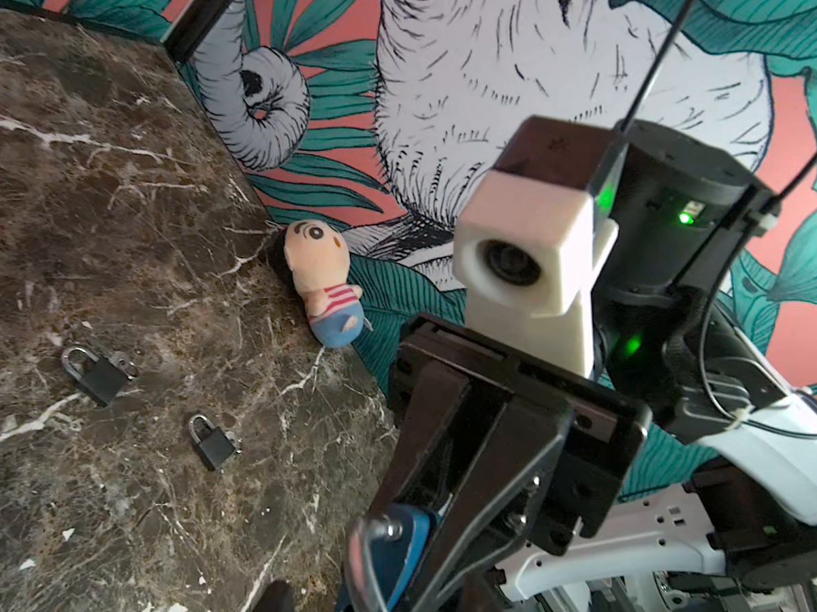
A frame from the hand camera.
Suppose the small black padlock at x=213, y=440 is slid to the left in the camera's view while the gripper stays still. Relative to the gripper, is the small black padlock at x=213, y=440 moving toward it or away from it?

Away from it.

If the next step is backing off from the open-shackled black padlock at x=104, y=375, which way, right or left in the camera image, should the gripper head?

Right.

